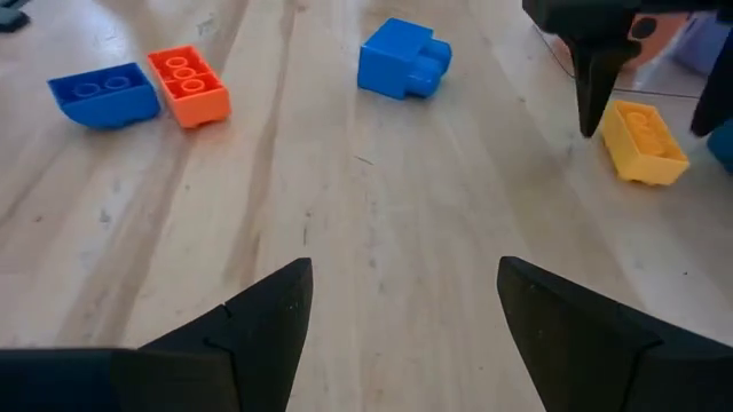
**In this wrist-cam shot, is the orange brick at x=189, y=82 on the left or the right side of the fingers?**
left

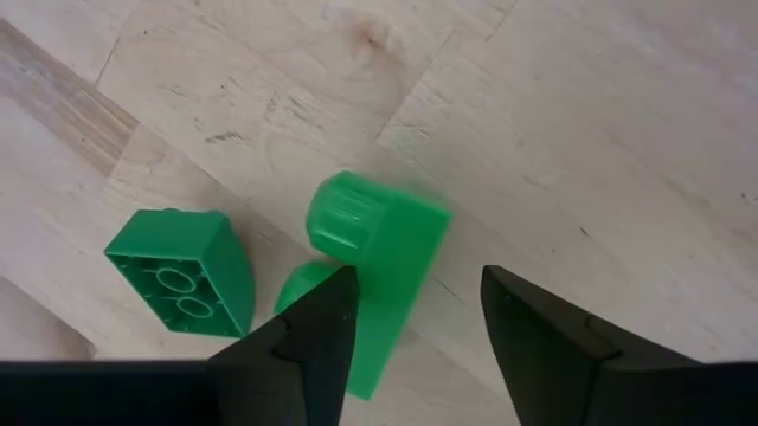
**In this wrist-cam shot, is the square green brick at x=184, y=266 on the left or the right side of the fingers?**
left

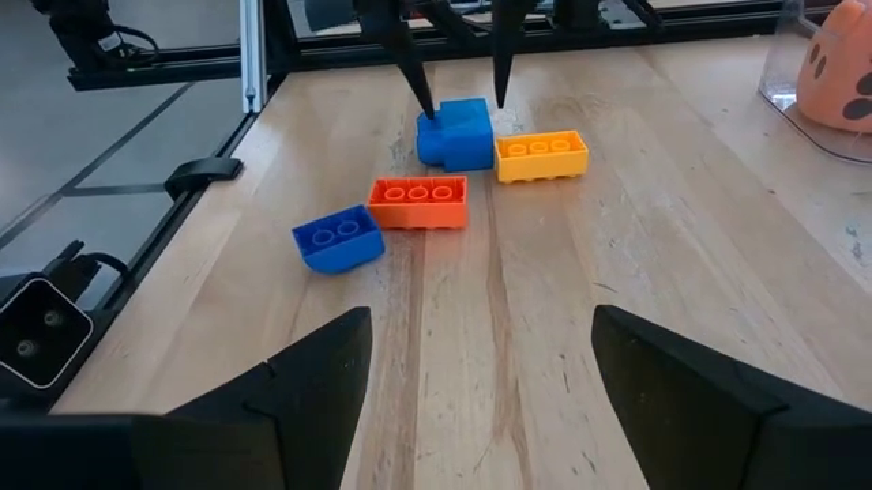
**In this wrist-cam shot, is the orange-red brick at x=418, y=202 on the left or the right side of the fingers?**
left

